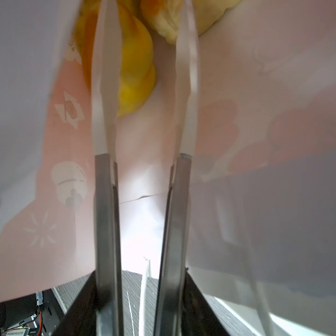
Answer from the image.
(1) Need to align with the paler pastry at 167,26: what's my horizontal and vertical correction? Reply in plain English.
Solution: The move is 22 millimetres right and 114 millimetres up.
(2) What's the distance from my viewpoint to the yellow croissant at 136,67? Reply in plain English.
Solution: It's about 137 millimetres away.
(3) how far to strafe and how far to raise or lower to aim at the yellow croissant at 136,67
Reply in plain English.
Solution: 1 millimetre left and 88 millimetres up should do it.
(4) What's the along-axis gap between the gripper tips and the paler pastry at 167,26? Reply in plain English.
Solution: 107 millimetres ahead.
